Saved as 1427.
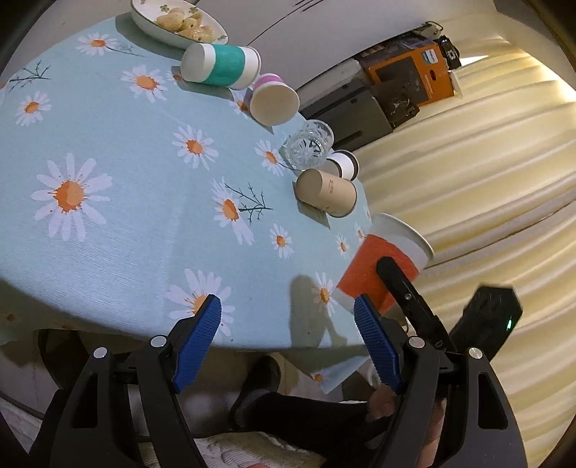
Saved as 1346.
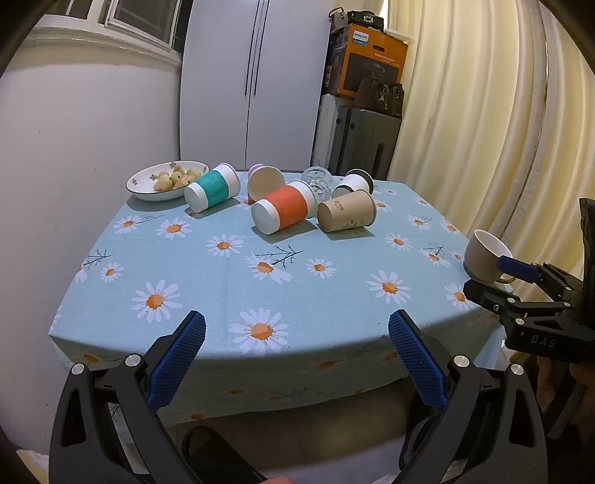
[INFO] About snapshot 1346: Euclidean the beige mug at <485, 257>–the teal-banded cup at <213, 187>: 504mm
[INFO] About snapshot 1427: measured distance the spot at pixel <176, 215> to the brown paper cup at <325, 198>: 212mm
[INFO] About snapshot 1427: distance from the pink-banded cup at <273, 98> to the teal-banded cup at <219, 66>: 103mm
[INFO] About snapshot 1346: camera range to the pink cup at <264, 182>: 430mm
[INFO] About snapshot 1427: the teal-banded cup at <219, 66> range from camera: 200mm
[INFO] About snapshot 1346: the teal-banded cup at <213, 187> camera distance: 382mm
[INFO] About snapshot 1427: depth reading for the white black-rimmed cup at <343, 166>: 394mm
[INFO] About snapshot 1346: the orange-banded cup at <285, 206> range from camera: 347mm
